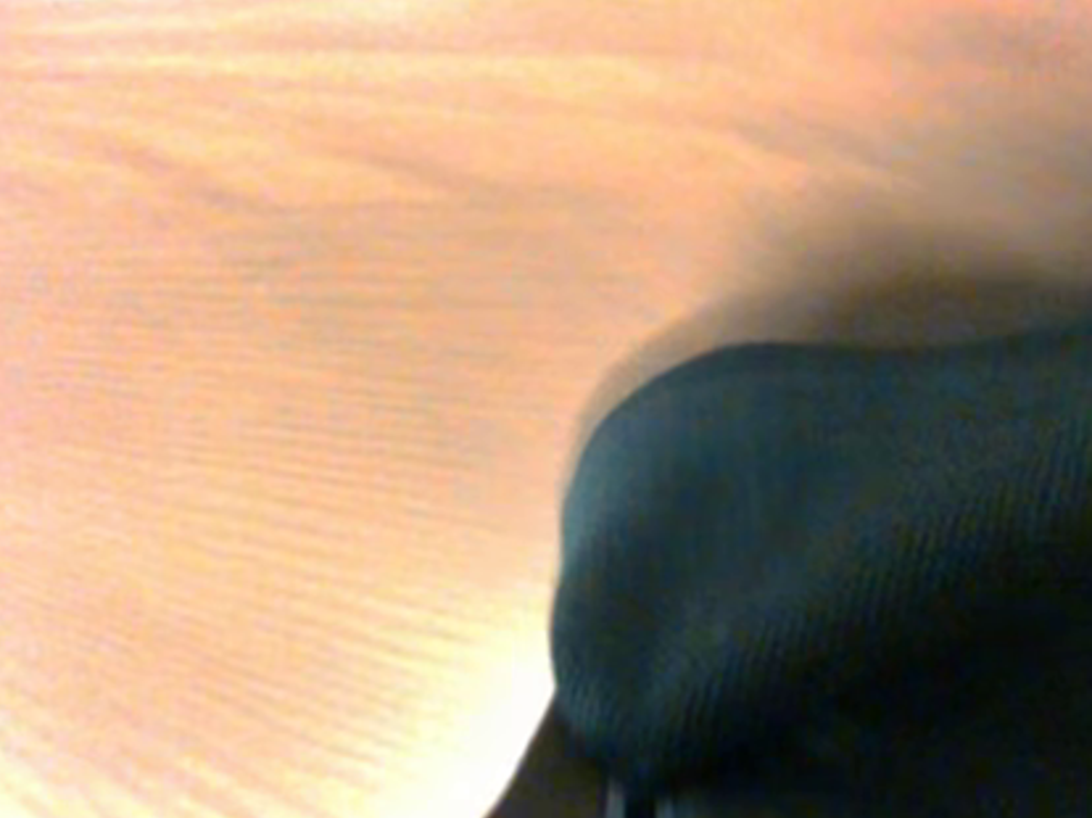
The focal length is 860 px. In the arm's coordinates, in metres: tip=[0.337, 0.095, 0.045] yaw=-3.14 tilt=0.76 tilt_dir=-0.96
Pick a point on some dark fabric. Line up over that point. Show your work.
Dark fabric: pixel (1022, 597)
Going straight down, the gripper lands at: (773, 649)
Error right in the picture ~ 0.037 m
Error up in the picture ~ 0.009 m
Picture right, in the arm's axes = (cos(yaw), sin(yaw)) = (cos(-3.14), sin(-3.14)) = (-1.000, -0.002)
Picture up, in the arm's axes = (-sin(yaw), cos(yaw)) = (0.002, -1.000)
Move = error right * picture right + error up * picture up = 0.037 * (-1.000, -0.002) + 0.009 * (0.002, -1.000) = (-0.037, -0.009) m
Target = tip + move = (0.337, 0.095) + (-0.037, -0.009) = (0.300, 0.086) m
Distance to move = sqrt((-0.037)**2 + (-0.009)**2) = 0.038 m
Lined up before moving (within 0.02 m)? 0.038 >= 0.02, so no
